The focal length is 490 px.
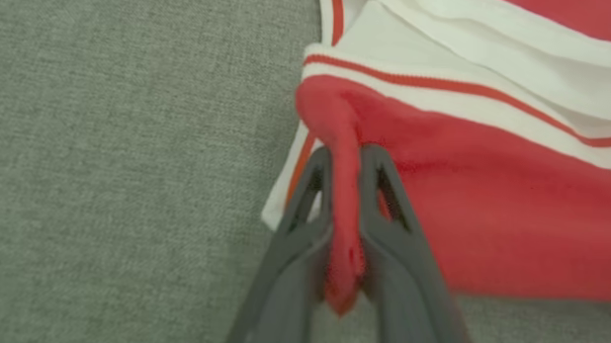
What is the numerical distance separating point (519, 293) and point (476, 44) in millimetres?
79

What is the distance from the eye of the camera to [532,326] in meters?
0.132

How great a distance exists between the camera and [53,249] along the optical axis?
11.8 centimetres

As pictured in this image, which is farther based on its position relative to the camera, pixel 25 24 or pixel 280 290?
pixel 25 24

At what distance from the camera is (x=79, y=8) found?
14.9 cm

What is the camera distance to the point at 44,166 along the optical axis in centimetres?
12.6

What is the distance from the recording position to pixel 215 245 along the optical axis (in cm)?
12.6

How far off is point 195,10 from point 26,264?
0.295 feet

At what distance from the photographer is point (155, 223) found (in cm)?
12.5

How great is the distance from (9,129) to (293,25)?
0.090 metres

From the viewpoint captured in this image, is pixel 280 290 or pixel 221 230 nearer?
pixel 280 290

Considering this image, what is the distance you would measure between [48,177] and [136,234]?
2.7cm

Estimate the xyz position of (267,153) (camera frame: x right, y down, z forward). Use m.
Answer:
(-0.011, -0.005, 0.140)

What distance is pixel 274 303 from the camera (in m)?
0.069

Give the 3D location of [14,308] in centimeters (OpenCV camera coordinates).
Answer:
(-6.3, 3.0, 11.1)

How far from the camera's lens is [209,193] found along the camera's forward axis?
131 mm

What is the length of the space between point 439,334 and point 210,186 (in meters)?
0.082

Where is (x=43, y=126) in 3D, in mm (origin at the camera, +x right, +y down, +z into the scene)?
(-69, -12, 130)

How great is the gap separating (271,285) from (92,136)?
0.272 ft

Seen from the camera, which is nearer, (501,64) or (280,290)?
(280,290)

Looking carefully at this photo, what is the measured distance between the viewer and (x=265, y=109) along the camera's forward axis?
14.6 cm
